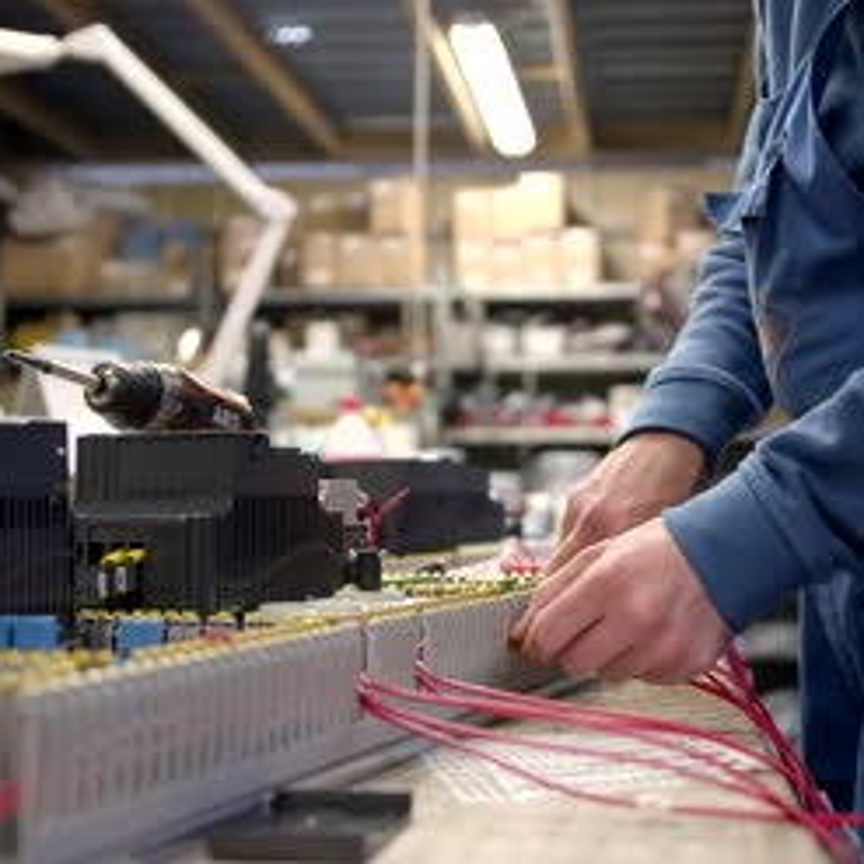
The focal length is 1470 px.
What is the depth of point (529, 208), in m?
6.25
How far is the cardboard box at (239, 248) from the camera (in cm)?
638.7
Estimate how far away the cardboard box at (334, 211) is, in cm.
652.0
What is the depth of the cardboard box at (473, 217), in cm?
625.4
